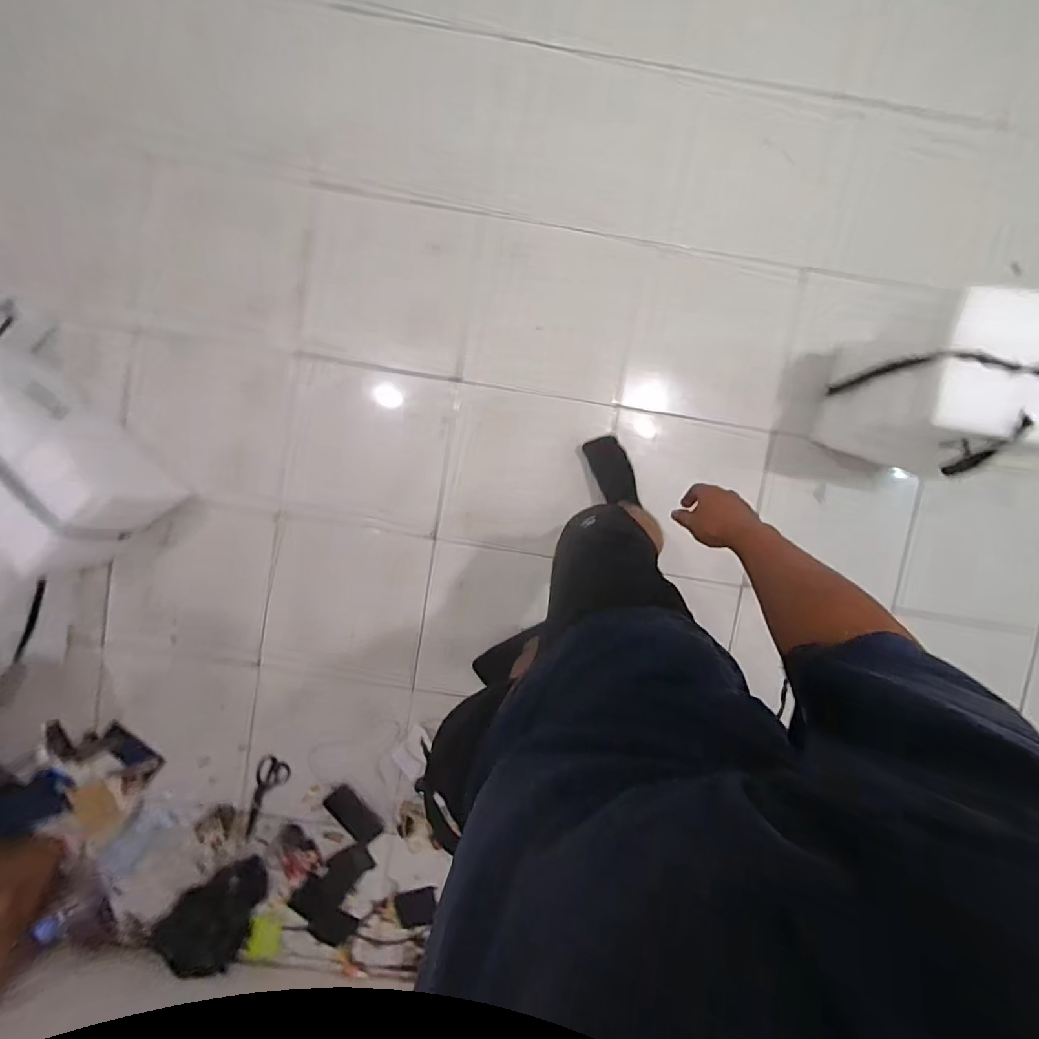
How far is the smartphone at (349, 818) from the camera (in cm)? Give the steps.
Edge pixels: (331, 789), (376, 838)
True size parallel to the image plane ≈ 17.1 cm
Apparent size = √((376 − 331)² + (838 − 789)²) = 67 px
Focal length ≈ 500 px
Distance = focal length × true size ÷ apparent size = 500 × 17.1 ÷ 67 = 127.6 cm
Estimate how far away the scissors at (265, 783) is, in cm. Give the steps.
Edge pixels: (289, 765), (244, 835)
True size parallel to the image plane ≈ 21.6 cm
Apparent size = √((289 − 244)² + (835 − 765)²) = 83 px
Distance = focal length × true size ÷ apparent size = 500 × 21.6 ÷ 83 = 130.1 cm
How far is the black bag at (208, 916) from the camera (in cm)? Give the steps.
Edge pixels: (265, 865), (169, 969)
True size parallel to the image plane ≈ 36.1 cm
Apparent size = √((265 − 169)² + (969 − 865)²) = 142 px
Distance = focal length × true size ÷ apparent size = 500 × 36.1 ÷ 142 = 127.1 cm
